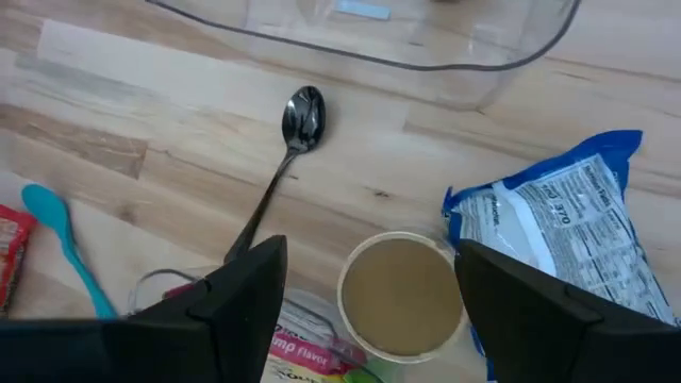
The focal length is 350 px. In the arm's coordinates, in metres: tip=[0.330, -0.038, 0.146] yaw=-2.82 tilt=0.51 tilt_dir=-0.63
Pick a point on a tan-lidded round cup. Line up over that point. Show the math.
Tan-lidded round cup: at (405, 235)
Spot straight below the gripper: (396, 240)
Error right in the picture ~ 0.004 m
Error up in the picture ~ 0.002 m
Picture right, in the arm's axes = (cos(yaw), sin(yaw)) = (cos(-2.82), sin(-2.82)) = (-0.949, -0.316)
Picture up, in the arm's axes = (-sin(yaw), cos(yaw)) = (0.316, -0.949)
Move = error right * picture right + error up * picture up = 0.004 * (-0.949, -0.316) + 0.002 * (0.316, -0.949) = (-0.003, -0.003) m
New position = tip + move = (0.330, -0.038) + (-0.003, -0.003) = (0.327, -0.041) m
Length of the move = sqrt((-0.003)**2 + (-0.003)**2) = 0.004 m
Lined up before the move (within 0.02 m)? 0.004 < 0.02, so yes
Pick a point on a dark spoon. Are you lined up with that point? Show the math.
Dark spoon: at (303, 121)
Spot straight below the gripper: (396, 240)
Error right in the picture ~ -0.085 m
Error up in the picture ~ 0.082 m
Picture right, in the arm's axes = (cos(yaw), sin(yaw)) = (cos(-2.82), sin(-2.82)) = (-0.949, -0.316)
Picture up, in the arm's axes = (-sin(yaw), cos(yaw)) = (0.316, -0.949)
Move = error right * picture right + error up * picture up = -0.085 * (-0.949, -0.316) + 0.082 * (0.316, -0.949) = (0.107, -0.051) m
New position = tip + move = (0.330, -0.038) + (0.107, -0.051) = (0.437, -0.089) m
Length of the move = sqrt(0.107**2 + (-0.051)**2) = 0.119 m
Lined up (within 0.02 m)? 0.119 >= 0.02, so no
